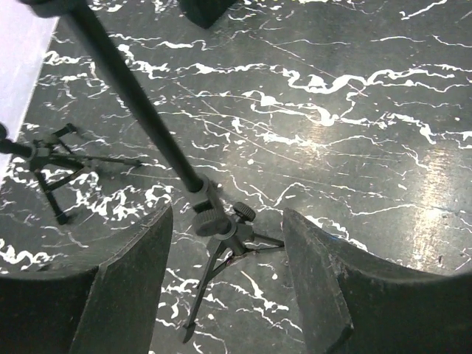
> Should the camera pan left to bring the black pole near (82, 21) to the centre of the shot?
yes
> Would shifting the gripper to the right, as the camera sees it, shrink its sideways misalignment with the black pole near (82, 21)?
no
